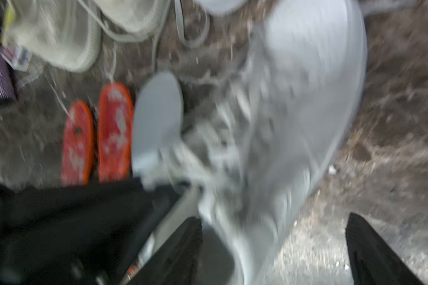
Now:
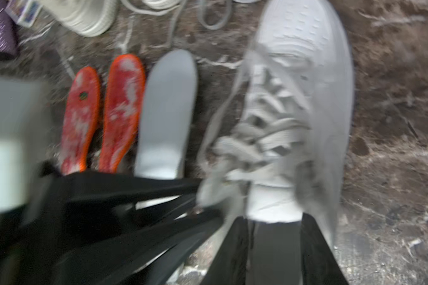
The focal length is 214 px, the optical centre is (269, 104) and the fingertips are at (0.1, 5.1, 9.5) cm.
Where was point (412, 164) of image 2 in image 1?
[422, 166]
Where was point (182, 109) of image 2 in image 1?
[171, 133]
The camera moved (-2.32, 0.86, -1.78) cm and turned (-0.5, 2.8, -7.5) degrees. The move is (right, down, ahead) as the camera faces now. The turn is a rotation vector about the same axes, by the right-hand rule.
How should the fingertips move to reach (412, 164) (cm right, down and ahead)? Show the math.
In image 1: (422, 166)
Lens distortion: small
Without the rotation = (422, 166) rotated by (0.5, -2.8, 7.5) degrees = (398, 180)
Disparity in y = 180 - 164 = 16 px
Pixels from centre = 180 - 104 = 76 px
Depth = (focal length * move down - pixels from centre * move ahead) / disparity = (214 * 0.86 - 76 * (-1.78)) / 16 = (184.04 - (-135.28)) / 16 = 319.32 / 16 = 20.0 cm
Right of the camera ~ 13.5 cm
Down from the camera ~ 5.2 cm
Offset = (right, down, depth) - fingertips = (13.5, 5.2, 20.0) - (0.1, 5.1, 9.5) = (13.4, 0.1, 10.5) cm
Between the fingers? no
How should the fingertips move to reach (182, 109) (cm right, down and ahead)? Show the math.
In image 1: (171, 133)
Lens distortion: small
Without the rotation = (171, 133) rotated by (0.5, -2.8, 7.5) degrees = (155, 118)
Disparity in x = 155 - 182 = -27 px
Pixels from centre = 155 - 269 = -114 px
Depth = (focal length * move right - pixels from centre * move ahead) / disparity = (214 * (-2.32) - (-114) * (-1.78)) / (-27) = (-496.48 - 202.92) / (-27) = -699.4 / (-27) = 25.9 cm
Right of the camera = (x - centre x) * depth / focal length = (182 - 269) * 25.9 / 214 = -10.5 cm
Down from the camera = (y - centre y) * depth / focal length = (109 - 104) * 25.9 / 214 = 0.6 cm
Offset = (right, down, depth) - fingertips = (-10.5, 0.6, 25.9) - (0.1, 5.1, 9.5) = (-10.6, -4.5, 16.4) cm
Between the fingers? no
